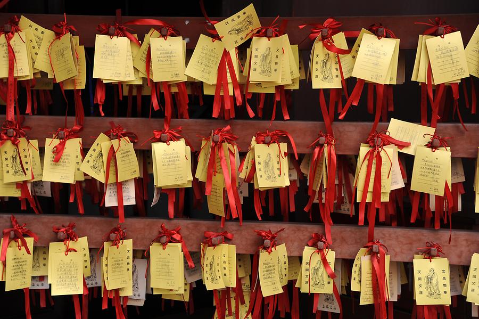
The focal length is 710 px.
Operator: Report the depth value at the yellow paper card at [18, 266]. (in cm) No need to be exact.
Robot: about 172 centimeters
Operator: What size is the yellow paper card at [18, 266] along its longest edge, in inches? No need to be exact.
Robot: about 5 inches
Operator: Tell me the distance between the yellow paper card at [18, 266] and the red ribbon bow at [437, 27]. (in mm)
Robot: about 1128 millimeters
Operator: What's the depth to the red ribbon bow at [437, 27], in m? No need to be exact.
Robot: about 1.61 meters
